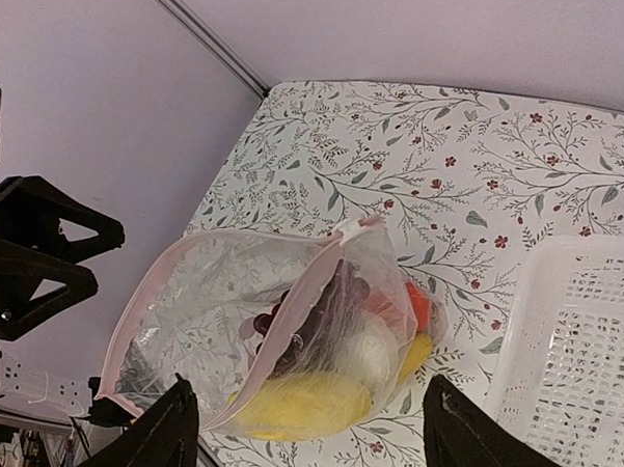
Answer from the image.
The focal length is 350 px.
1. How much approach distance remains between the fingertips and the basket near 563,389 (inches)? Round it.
4 inches
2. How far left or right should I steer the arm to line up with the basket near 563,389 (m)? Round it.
right: 0.27 meters
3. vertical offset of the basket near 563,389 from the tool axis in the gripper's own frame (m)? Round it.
down: 0.19 meters
